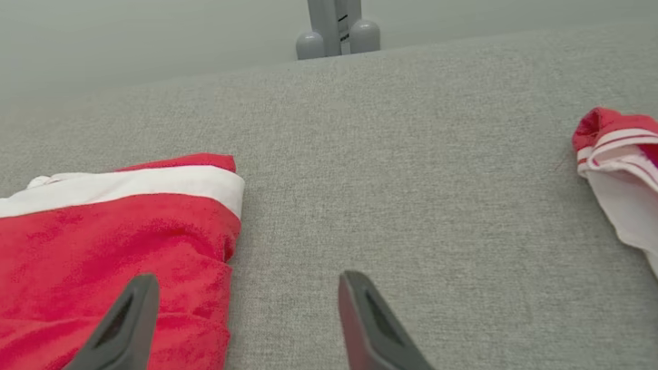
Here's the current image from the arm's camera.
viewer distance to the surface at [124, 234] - 0.19 metres
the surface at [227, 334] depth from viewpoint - 0.19 metres
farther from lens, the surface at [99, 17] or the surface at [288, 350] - the surface at [99, 17]
